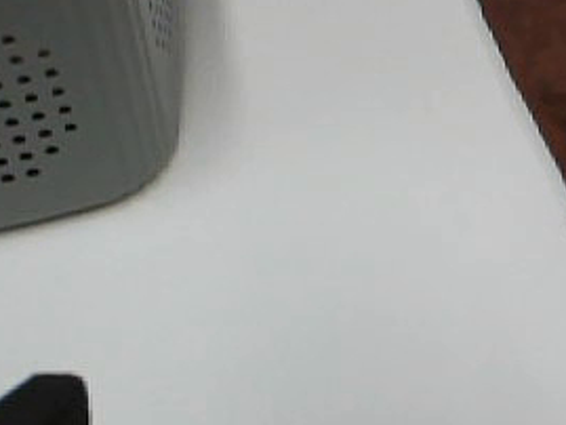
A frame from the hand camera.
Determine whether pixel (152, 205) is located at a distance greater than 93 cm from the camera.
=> no
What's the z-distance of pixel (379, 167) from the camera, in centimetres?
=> Estimated at 48.6 cm.
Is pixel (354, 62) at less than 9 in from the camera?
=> no
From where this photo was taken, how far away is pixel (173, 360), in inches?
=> The depth is 16.9 in.
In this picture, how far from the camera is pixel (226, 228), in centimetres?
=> The depth is 47.2 cm.
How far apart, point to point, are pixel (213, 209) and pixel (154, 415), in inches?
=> I'd say 4.1 in.
